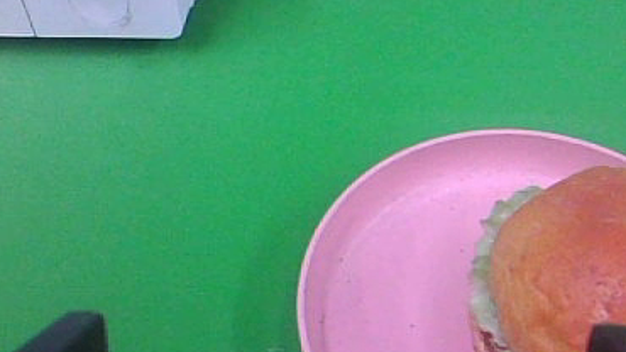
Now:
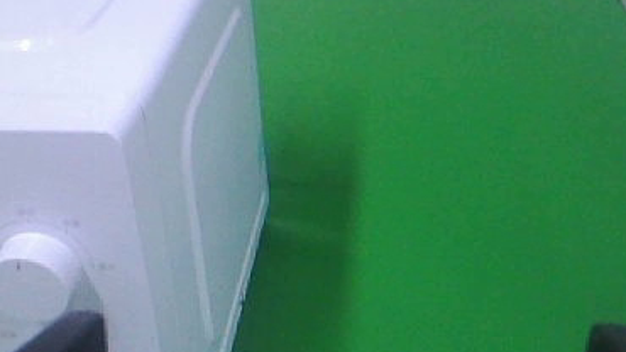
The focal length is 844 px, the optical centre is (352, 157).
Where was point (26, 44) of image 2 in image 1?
out of view
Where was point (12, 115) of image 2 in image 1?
out of view
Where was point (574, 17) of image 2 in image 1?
out of view
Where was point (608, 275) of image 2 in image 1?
out of view
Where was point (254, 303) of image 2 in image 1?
out of view
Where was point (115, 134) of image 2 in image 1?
out of view
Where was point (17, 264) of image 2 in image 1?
out of view
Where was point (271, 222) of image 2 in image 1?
out of view
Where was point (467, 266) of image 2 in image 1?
out of view
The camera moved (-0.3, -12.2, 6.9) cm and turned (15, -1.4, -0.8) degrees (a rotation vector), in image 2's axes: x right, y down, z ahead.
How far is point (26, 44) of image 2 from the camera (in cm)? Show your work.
Match in image 1: out of view, so can't triangulate
Estimated depth ≈ 40.0 cm
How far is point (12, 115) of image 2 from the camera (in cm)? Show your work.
Match in image 1: out of view, so can't triangulate
Estimated depth ≈ 34.6 cm
